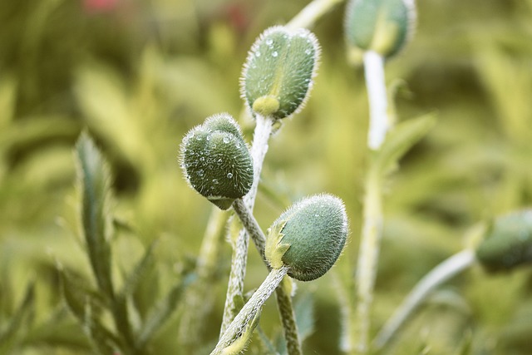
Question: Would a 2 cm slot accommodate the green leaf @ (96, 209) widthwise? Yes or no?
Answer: yes

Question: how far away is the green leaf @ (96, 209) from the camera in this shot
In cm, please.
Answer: roughly 37.4 cm

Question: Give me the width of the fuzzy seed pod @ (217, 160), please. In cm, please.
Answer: roughly 1.9 cm

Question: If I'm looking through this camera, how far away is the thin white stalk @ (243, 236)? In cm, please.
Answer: roughly 31.7 cm

